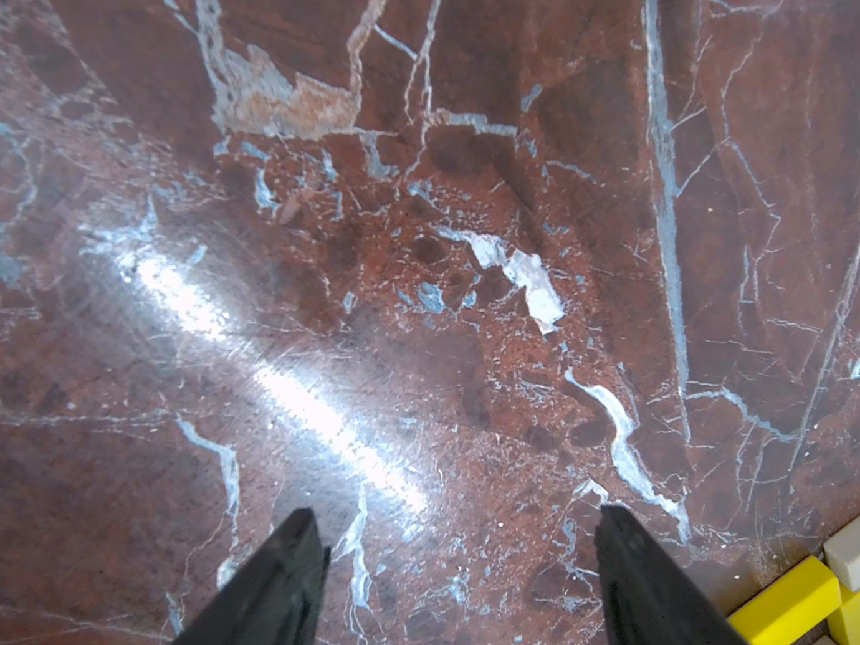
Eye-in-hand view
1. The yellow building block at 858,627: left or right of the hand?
right
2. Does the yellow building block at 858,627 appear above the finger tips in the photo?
no
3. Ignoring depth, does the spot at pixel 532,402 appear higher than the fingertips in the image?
yes
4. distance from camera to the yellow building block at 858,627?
10.2 inches
